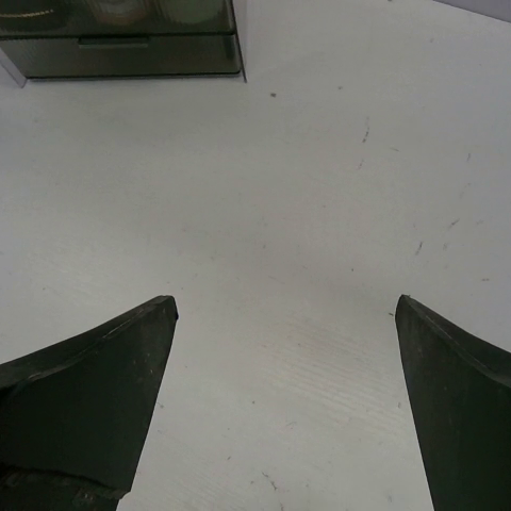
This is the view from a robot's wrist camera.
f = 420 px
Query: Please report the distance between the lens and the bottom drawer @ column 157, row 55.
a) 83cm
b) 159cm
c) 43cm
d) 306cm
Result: c) 43cm
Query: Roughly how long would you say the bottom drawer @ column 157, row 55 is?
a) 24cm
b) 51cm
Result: a) 24cm
